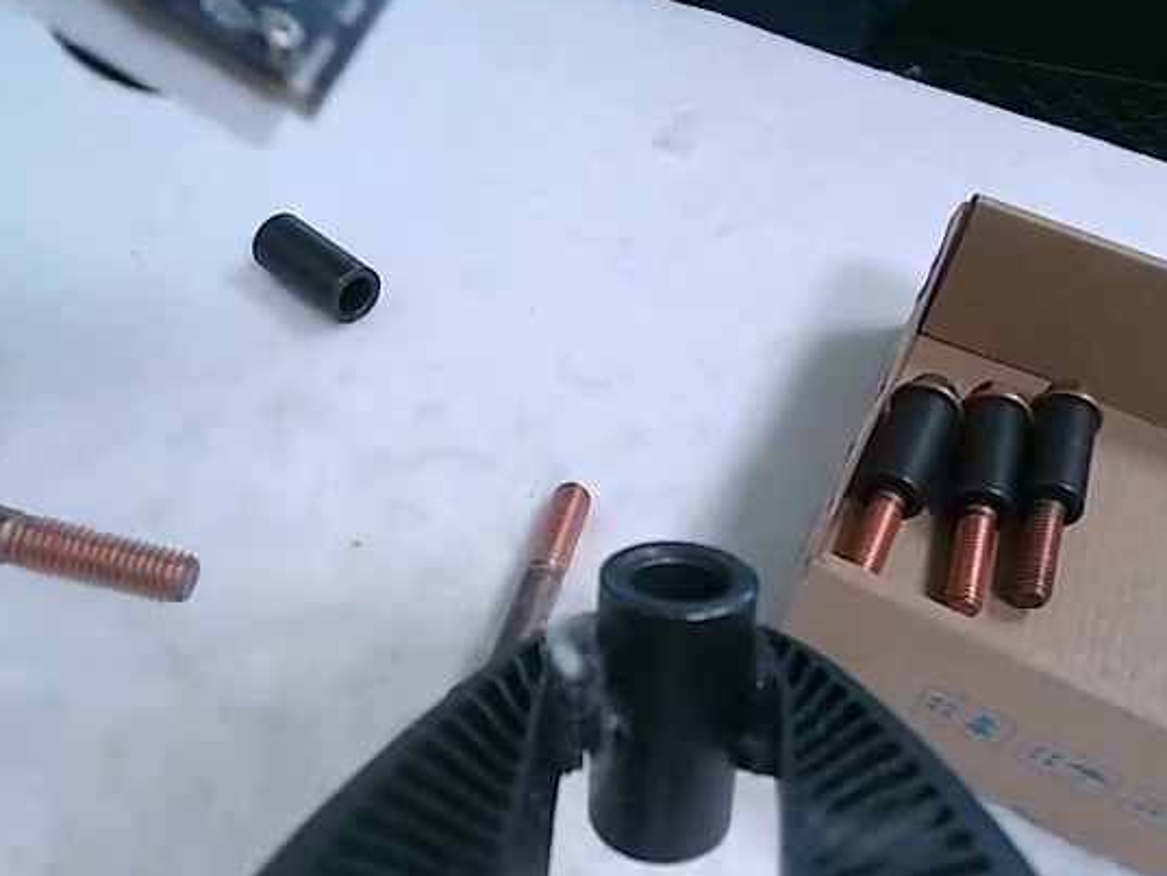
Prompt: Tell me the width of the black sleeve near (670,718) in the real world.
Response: Maybe 2.0 cm.

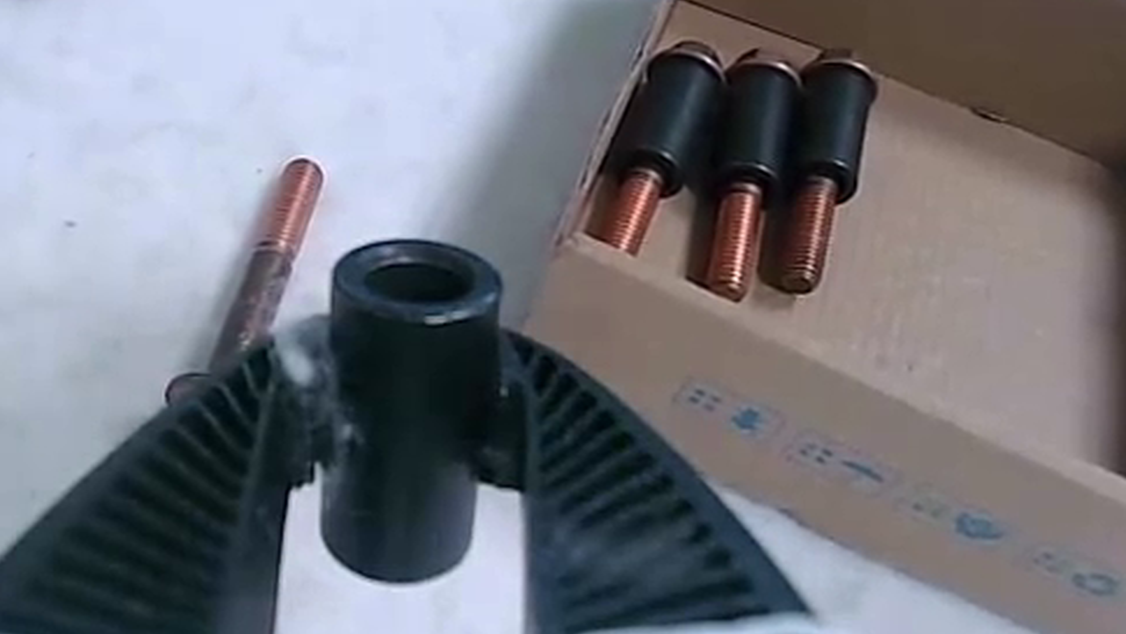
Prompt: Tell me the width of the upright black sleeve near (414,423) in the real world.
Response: Maybe 1.9 cm.

